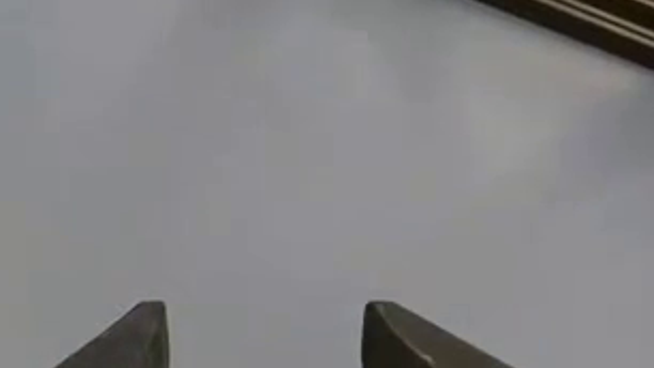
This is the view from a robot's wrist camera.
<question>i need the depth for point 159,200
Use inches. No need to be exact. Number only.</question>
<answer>14</answer>
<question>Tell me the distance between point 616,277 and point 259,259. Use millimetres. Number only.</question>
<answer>230</answer>
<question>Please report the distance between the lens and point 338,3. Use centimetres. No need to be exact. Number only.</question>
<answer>50</answer>
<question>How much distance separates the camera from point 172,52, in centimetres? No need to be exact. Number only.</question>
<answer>41</answer>
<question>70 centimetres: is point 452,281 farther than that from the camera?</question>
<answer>No</answer>
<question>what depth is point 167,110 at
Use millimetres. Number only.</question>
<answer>386</answer>
